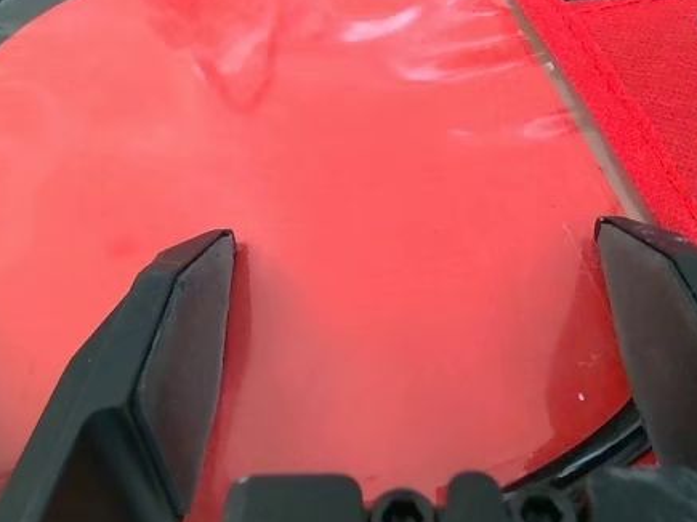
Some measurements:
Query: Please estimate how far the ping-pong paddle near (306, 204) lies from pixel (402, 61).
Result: That's roughly 4.3 cm.
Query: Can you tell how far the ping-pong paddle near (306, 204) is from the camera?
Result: About 13.6 cm from the camera.
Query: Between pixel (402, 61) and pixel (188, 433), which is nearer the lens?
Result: I'd say pixel (188, 433).
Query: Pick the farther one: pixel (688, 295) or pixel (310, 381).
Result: Pixel (310, 381) sits farther back.
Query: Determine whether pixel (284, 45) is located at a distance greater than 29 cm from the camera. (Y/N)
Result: N
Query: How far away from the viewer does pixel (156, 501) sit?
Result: 8.9 cm or so.
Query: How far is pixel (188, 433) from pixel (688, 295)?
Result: About 7.6 cm.
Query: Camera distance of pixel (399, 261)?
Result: It's about 13.1 cm away.
